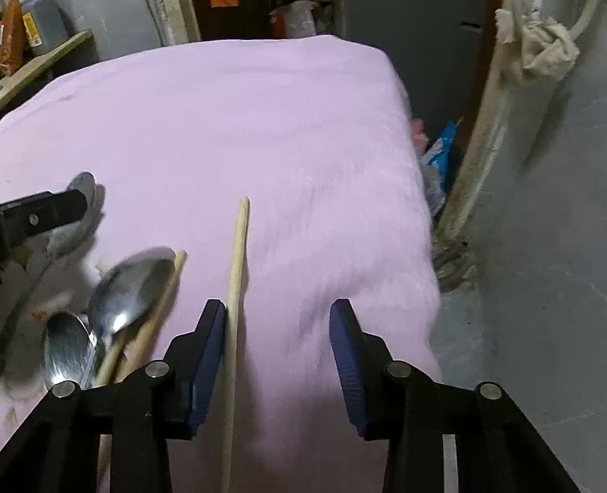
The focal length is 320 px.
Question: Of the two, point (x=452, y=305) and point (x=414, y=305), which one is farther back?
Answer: Point (x=452, y=305).

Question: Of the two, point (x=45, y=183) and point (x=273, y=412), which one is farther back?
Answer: Point (x=45, y=183).

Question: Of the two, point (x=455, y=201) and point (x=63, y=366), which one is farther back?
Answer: Point (x=455, y=201).

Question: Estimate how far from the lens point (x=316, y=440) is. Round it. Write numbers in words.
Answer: Ten centimetres.

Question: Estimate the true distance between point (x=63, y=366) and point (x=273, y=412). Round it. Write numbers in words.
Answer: Nine centimetres.

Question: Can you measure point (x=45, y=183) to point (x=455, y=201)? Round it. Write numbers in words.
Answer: Ninety-four centimetres.

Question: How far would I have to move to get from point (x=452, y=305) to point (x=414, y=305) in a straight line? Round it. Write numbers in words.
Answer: Eighty-seven centimetres.

